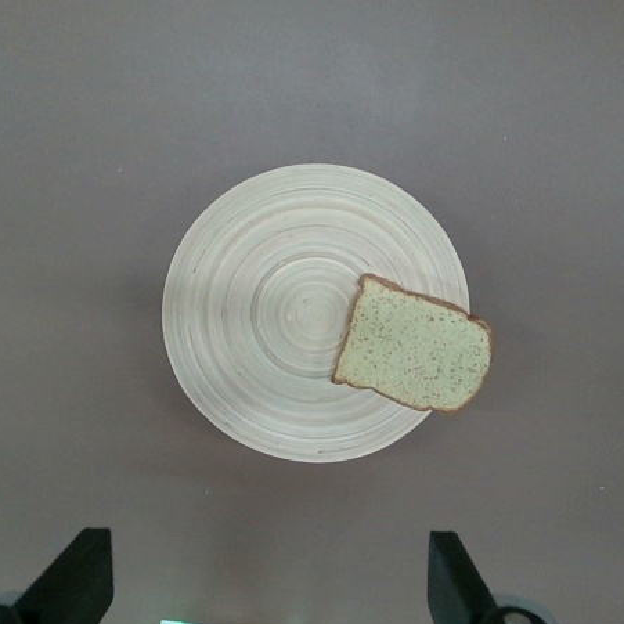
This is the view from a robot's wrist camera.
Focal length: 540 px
the bread slice at 415,349 breadth - 5.4 inches
